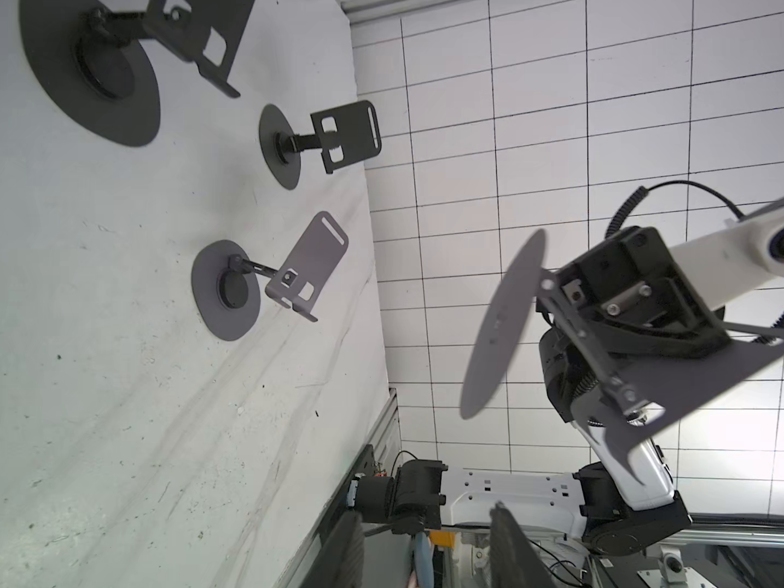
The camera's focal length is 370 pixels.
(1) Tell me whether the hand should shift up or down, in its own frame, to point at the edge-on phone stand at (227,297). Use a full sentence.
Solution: To aim directly at the edge-on phone stand at (227,297), the end effector must shift, in its own frame, down.
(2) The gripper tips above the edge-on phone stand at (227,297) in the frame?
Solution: No.
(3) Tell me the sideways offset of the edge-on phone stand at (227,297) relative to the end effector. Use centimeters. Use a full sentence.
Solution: The sideways correction needed to align the end effector with the edge-on phone stand at (227,297) is 16.5 cm to the left.
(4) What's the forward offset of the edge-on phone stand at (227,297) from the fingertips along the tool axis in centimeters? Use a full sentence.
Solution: The gripper's remaining advance to be level with the edge-on phone stand at (227,297) is 23.9 cm.
